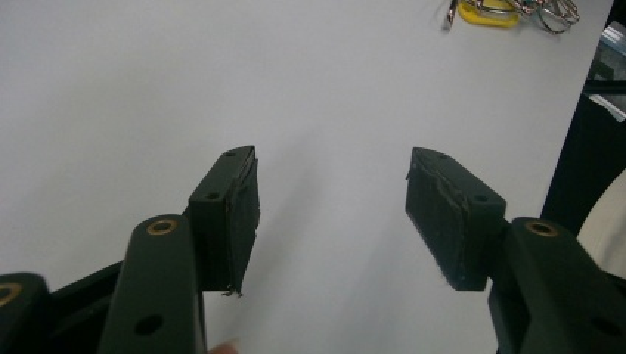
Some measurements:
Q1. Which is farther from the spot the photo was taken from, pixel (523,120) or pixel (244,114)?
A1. Pixel (523,120).

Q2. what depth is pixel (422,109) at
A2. ~0.193 m.

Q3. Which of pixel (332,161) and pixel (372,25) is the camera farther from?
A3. Pixel (372,25).

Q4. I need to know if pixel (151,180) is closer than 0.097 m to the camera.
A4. No.

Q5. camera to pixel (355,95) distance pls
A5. ~0.185 m.

